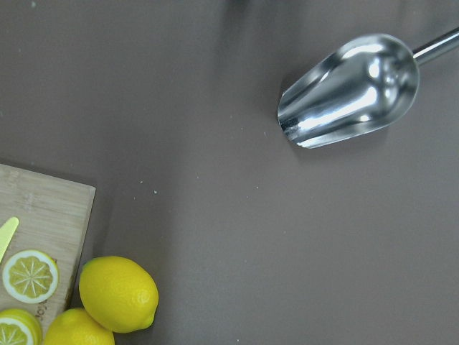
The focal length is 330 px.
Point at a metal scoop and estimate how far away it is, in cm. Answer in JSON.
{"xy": [362, 88], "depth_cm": 36.4}
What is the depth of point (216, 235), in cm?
38.9
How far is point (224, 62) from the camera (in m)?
0.383
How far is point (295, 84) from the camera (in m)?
0.366
